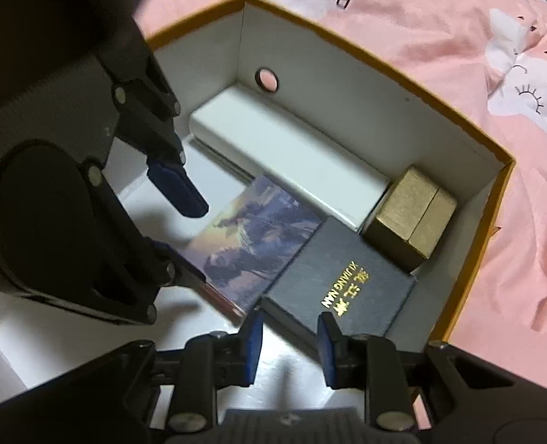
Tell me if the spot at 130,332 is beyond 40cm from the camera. Nope.
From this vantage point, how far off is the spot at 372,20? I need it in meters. Around 0.350m.
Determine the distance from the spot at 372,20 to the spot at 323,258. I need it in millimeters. Around 297mm.
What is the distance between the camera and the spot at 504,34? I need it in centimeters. Around 34.0cm.
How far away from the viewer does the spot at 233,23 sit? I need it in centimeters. Around 23.1cm.
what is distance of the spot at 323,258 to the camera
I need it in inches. Around 8.7in.
